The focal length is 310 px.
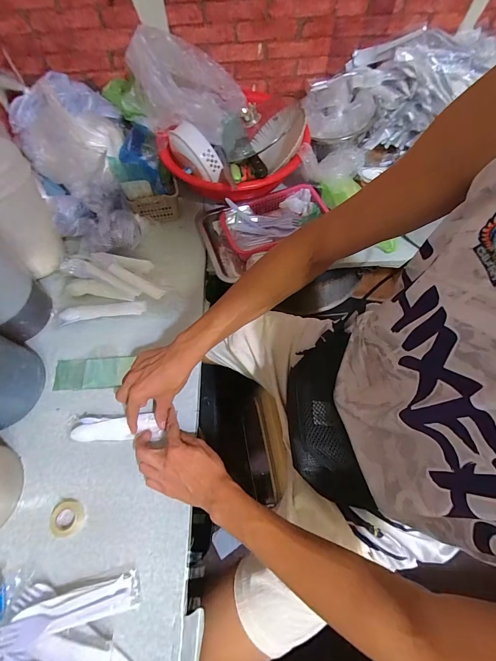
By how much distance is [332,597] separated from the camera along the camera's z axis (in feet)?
1.050

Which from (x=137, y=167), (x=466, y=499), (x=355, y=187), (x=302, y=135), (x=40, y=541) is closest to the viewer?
(x=466, y=499)

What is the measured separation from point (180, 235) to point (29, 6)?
1.784 ft

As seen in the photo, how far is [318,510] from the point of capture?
48.5 centimetres

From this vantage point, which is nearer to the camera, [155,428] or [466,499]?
[466,499]

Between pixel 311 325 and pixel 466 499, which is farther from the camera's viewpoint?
pixel 311 325

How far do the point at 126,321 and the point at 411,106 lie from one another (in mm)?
807

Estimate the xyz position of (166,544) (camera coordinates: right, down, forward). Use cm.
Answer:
(-12.1, 31.3, 47.5)

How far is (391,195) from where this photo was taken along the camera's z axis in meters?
0.312

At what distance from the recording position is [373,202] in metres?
0.331

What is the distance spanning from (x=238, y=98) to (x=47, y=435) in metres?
0.821

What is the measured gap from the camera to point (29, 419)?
1.764 ft

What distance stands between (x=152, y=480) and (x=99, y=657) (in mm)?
204

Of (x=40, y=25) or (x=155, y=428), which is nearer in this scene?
(x=155, y=428)

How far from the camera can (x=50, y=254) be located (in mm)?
614

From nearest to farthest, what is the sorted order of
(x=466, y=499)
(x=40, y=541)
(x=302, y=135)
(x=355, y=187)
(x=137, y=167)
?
1. (x=466, y=499)
2. (x=40, y=541)
3. (x=137, y=167)
4. (x=302, y=135)
5. (x=355, y=187)

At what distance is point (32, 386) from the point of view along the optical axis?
0.535m

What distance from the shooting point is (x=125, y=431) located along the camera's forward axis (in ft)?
1.720

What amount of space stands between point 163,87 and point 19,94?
0.329 metres

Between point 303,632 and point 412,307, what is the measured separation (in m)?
0.477

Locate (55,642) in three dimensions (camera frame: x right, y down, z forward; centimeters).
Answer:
(-24.7, 39.5, 41.7)

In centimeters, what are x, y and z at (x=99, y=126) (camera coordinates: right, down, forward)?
(-32.9, -45.3, 64.2)

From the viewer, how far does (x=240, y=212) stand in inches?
25.81
